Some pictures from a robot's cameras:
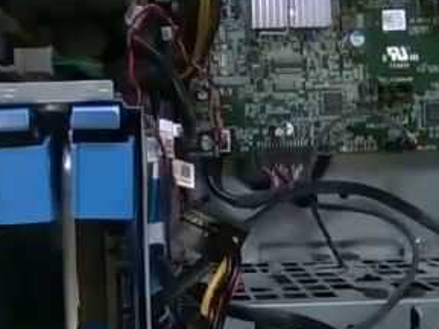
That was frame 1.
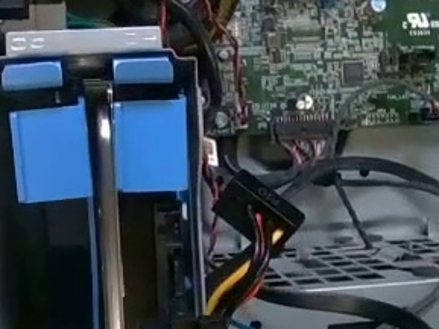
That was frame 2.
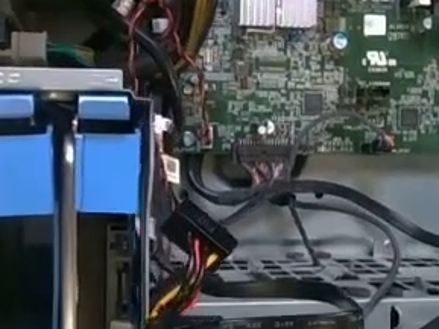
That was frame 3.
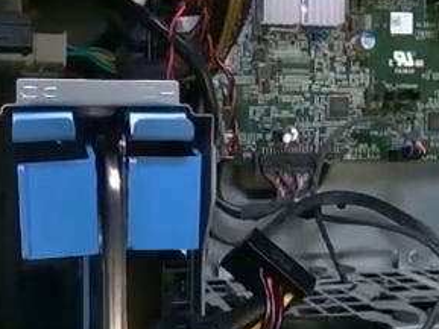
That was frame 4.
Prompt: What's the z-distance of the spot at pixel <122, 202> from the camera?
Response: I'd say 0.167m.

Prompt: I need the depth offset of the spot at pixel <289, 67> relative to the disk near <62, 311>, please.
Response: The gap is 0.134m.

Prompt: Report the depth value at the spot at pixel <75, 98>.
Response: Roughly 0.157m.

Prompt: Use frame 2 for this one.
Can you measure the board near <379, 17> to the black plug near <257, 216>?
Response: Around 0.191m, point to point.

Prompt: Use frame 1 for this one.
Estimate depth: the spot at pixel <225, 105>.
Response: About 0.343m.

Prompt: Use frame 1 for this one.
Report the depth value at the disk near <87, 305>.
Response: Depth: 0.208m.

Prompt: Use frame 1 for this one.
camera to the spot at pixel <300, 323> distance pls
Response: 0.256m, roughly.

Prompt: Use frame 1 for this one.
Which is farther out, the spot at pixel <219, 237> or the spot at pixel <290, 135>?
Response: The spot at pixel <290, 135> is more distant.

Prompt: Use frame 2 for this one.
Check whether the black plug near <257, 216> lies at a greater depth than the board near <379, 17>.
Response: no

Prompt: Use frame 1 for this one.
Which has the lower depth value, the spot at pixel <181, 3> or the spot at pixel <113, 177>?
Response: The spot at pixel <113, 177> is closest.

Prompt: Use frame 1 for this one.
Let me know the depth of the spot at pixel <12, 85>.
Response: Around 0.196m.

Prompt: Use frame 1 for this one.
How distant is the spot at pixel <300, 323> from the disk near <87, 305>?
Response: Roughly 0.094m in a straight line.

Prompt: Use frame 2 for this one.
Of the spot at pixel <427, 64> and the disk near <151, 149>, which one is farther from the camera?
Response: The spot at pixel <427, 64> is further.

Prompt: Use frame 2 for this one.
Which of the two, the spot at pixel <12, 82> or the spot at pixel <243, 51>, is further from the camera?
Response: The spot at pixel <243, 51>, it's more distant.

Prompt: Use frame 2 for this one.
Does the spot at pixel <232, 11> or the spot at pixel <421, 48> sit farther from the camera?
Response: The spot at pixel <421, 48> is further away.

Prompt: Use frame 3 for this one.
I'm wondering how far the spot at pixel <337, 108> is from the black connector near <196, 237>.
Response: It comes to 0.184m.

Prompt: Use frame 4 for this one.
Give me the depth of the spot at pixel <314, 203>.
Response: Approximately 0.323m.

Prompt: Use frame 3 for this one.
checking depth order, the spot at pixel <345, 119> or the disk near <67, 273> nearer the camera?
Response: The disk near <67, 273>, I think.

